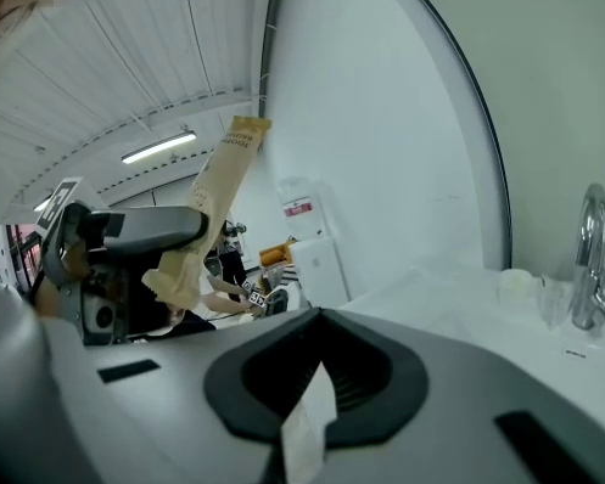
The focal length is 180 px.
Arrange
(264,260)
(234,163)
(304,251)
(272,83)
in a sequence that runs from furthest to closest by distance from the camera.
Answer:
(264,260), (272,83), (304,251), (234,163)

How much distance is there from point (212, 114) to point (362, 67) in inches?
113.17

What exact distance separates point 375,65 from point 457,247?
0.637 meters

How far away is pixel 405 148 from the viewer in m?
0.455

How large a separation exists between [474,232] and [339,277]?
40.43 inches

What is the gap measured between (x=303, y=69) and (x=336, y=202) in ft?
2.946

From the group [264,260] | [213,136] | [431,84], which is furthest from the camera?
[213,136]

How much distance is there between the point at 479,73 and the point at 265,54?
2119 mm

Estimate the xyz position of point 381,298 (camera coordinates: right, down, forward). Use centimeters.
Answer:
(21.8, 16.5, 48.4)

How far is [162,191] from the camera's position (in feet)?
12.426

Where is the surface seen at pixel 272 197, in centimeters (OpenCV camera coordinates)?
(-70.9, -100.1, 412.9)

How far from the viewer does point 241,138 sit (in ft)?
0.560

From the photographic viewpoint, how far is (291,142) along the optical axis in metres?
1.622

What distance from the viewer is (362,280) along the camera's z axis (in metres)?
1.071

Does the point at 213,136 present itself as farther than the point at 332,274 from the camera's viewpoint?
Yes

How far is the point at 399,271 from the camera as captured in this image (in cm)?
69.0

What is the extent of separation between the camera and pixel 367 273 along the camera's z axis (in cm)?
98.4

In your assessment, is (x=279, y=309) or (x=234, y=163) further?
(x=279, y=309)

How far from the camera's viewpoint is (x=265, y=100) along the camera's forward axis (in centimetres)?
214.0

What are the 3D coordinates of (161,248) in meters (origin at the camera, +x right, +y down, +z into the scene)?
(-0.106, 0.007, 0.125)

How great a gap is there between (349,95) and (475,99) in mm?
479

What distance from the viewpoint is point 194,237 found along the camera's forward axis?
0.438ft

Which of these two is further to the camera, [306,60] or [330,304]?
[330,304]
